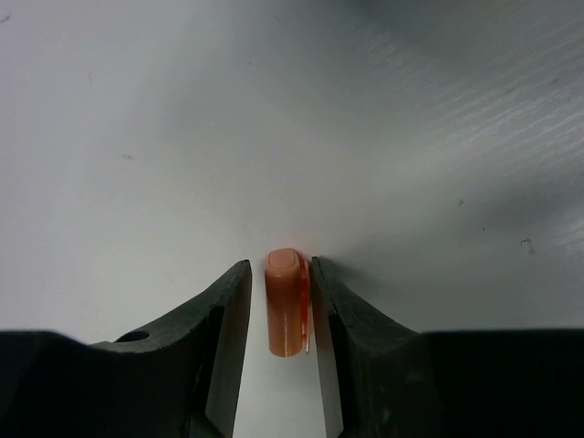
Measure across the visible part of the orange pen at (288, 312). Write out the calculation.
Actual size ≈ 4.8 cm
Edge pixels: (285, 249), (291, 355)
Apparent size = √((291 - 285)² + (355 - 249)²) = 106 px
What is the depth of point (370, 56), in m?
0.118
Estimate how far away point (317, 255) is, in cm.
15.0
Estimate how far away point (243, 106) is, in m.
0.146
